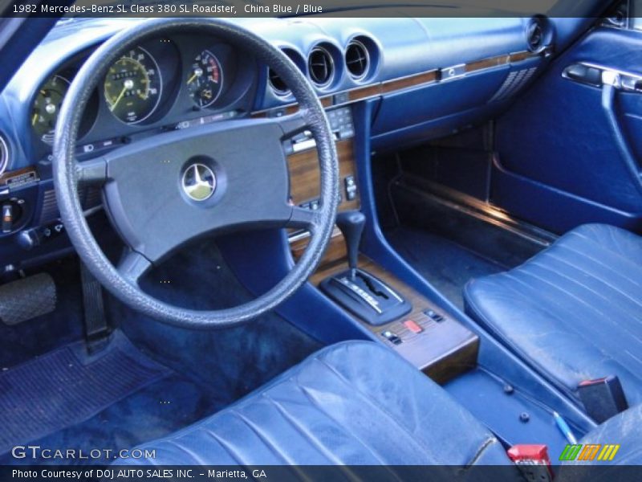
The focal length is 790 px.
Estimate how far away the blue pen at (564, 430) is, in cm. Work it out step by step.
Opposite edges: (553, 412), (575, 444)
Physical size across the line of sight ≈ 8.7 cm
Size in pixels = √((575 − 553)² + (444 − 412)²) = 39 px
Depth = focal length × physical size / size in pixels = 790 × 8.7 / 39 = 176.2 cm
